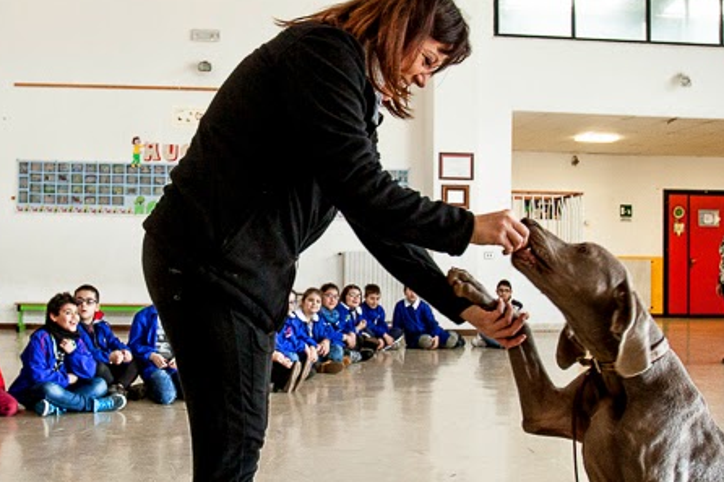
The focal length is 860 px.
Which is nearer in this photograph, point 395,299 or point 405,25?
point 405,25

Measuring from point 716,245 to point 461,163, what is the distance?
7235mm

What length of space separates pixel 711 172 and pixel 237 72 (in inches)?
605

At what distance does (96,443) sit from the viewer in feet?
12.8

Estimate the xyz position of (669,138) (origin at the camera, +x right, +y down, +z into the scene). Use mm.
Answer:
(4689, -1541, 13496)

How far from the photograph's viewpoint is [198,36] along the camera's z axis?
34.9ft

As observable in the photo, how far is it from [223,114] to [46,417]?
3.61 meters

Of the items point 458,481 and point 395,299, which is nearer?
point 458,481

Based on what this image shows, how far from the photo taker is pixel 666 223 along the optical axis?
1540cm

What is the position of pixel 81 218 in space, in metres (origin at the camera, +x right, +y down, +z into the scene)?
(-3.44, -0.27, 10.36)

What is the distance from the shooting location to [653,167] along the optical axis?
15.3 meters

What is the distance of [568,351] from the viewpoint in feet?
5.90

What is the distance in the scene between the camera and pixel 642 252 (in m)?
15.3

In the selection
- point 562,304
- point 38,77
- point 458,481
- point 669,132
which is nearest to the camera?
point 562,304

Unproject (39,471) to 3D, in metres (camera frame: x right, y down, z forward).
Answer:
(-1.29, 0.93, 3.32)

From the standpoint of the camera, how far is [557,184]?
1505cm

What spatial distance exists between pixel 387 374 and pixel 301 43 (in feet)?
17.9

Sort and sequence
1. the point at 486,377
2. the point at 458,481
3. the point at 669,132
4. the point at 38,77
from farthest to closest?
1. the point at 669,132
2. the point at 38,77
3. the point at 486,377
4. the point at 458,481

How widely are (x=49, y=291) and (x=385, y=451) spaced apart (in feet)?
25.2

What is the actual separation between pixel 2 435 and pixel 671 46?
399 inches

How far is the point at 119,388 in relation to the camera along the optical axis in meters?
5.15

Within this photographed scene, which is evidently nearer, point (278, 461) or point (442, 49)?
point (442, 49)

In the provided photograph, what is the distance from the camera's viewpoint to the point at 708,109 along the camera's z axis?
11.7 m
